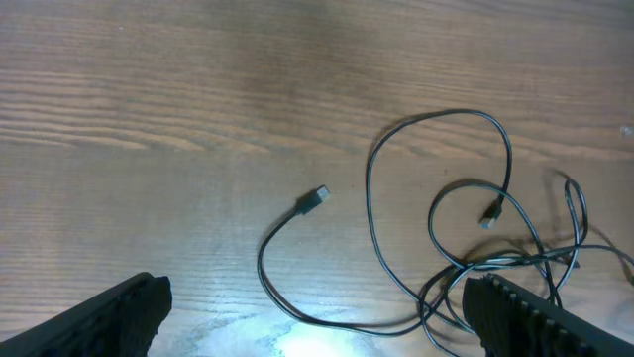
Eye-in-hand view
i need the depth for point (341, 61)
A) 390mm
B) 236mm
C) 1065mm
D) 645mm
A) 390mm
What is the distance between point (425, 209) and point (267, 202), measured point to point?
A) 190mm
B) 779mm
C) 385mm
A) 190mm
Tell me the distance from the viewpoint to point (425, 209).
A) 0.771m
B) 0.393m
B) 0.393m
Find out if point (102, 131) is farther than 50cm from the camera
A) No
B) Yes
A) No
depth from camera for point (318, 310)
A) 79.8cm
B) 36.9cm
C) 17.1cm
B) 36.9cm
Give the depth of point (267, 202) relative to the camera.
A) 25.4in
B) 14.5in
B) 14.5in
